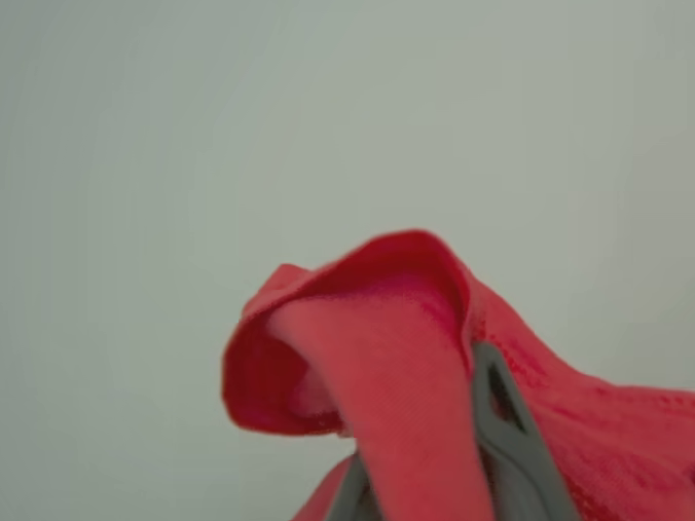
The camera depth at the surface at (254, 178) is 47.2 centimeters.
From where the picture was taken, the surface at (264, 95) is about 44.6 centimeters away.
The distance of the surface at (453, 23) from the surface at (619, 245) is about 31.9 centimeters.
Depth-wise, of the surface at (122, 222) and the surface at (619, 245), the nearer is the surface at (122, 222).
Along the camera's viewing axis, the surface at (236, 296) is 50.6 centimeters out.
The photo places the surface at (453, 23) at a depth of 44.9 centimeters.
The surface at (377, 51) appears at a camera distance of 44.6 centimeters.
